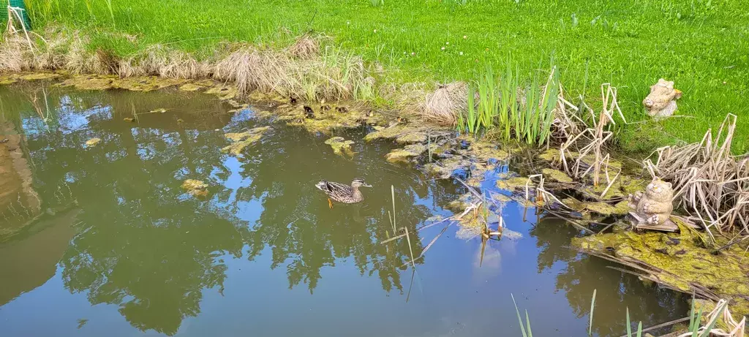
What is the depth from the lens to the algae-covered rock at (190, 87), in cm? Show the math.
Opposite edges: (178, 87), (201, 87)
True size across the view ≈ 38.0 cm
Size in the image = 201 - 178 = 23 px
Focal length ≈ 520 px
Depth = focal length × true size / size in the image = 520 × 38.0 / 23 = 859.1 cm
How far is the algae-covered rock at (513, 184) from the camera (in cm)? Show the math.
Opposite edges: (496, 185), (531, 182)
True size across the view ≈ 36.3 cm
Size in the image = √((531 - 496)² + (185 - 182)²) = 35 px
Depth = focal length × true size / size in the image = 520 × 36.3 / 35 = 539.3 cm
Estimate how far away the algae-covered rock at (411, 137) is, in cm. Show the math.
Opposite edges: (395, 140), (426, 136)
True size across the view ≈ 39.8 cm
Size in the image = √((426 - 395)² + (140 - 136)²) = 31 px
Depth = focal length × true size / size in the image = 520 × 39.8 / 31 = 667.6 cm
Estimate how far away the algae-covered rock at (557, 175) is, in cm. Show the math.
Opposite edges: (541, 170), (573, 181)
True size across the view ≈ 34.7 cm
Size in the image = √((573 - 541)² + (181 - 170)²) = 34 px
Depth = focal length × true size / size in the image = 520 × 34.7 / 34 = 530.7 cm
